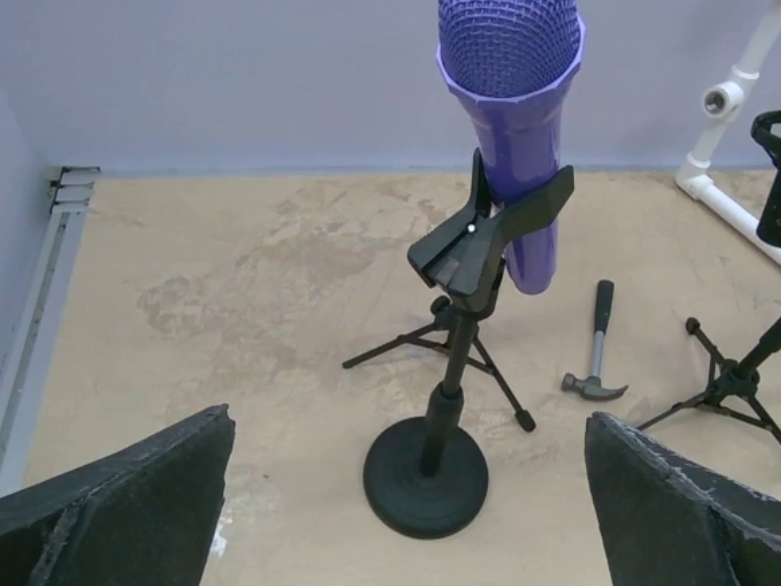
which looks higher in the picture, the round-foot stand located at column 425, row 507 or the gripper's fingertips the gripper's fingertips
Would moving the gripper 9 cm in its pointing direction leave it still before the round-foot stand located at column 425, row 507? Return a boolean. true
